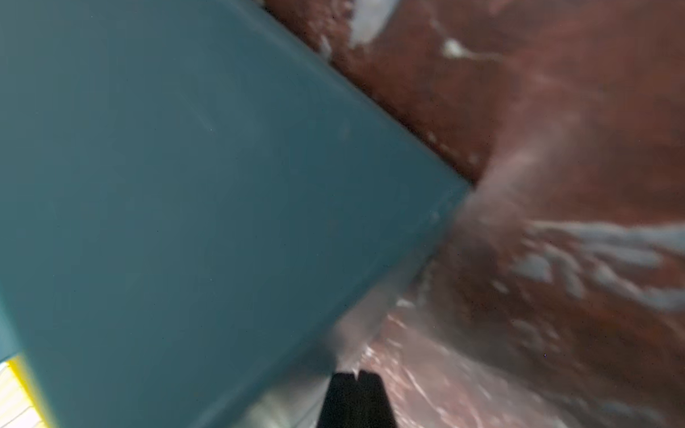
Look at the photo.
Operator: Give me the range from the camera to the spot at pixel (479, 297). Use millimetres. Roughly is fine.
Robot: about 81 mm
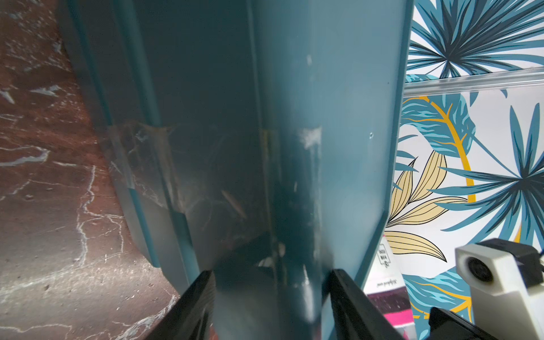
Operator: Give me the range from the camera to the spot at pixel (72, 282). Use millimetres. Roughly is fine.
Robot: about 185 mm
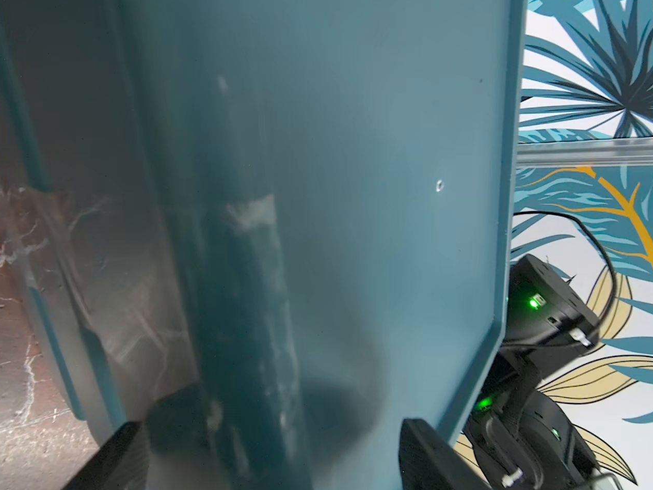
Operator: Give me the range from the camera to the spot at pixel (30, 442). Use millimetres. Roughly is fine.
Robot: about 206 mm
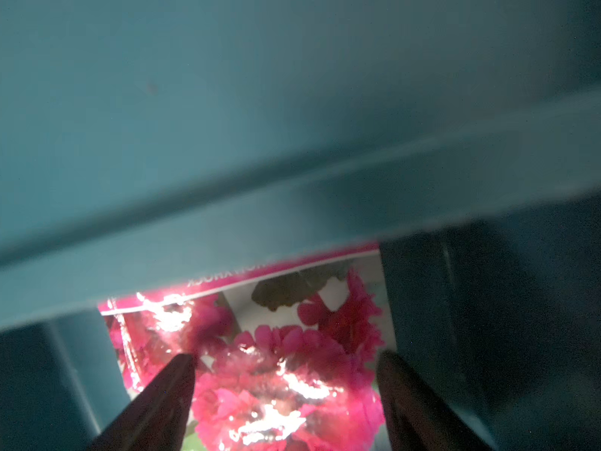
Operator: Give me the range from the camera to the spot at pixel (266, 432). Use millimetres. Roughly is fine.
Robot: about 90 mm
